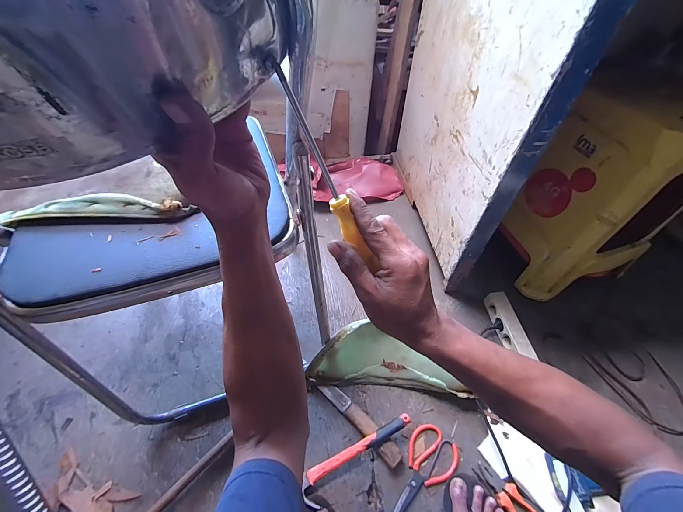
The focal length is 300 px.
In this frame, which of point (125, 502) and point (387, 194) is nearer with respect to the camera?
point (125, 502)

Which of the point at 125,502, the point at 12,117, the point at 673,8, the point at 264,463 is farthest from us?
the point at 673,8

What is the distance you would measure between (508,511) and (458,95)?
0.854 m

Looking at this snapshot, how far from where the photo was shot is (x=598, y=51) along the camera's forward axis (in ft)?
1.308

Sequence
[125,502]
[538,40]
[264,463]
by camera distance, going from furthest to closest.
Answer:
[125,502], [538,40], [264,463]

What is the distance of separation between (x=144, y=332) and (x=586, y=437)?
2.838ft

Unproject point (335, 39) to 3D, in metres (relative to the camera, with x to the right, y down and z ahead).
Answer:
(-0.020, -0.728, 1.010)

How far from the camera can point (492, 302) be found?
80.9cm

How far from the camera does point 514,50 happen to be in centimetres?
49.0

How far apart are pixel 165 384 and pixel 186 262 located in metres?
0.450

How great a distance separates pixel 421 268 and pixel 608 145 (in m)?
0.609

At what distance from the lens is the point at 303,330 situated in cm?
77.0

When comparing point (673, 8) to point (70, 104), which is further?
point (673, 8)

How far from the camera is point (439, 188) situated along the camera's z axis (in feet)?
2.666

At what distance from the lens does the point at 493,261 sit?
85.9 centimetres

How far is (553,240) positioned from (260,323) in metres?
0.773

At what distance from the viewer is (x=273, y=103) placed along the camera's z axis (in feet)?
3.749

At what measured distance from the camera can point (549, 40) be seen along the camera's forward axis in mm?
421

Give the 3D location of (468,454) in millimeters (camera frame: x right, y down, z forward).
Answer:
(267, 418, 633)

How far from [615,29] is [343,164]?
0.814 meters

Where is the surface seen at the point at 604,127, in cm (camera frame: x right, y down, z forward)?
(52.9, -25.8, 60.2)

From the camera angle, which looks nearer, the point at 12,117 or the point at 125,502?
the point at 12,117

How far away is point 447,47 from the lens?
704 millimetres
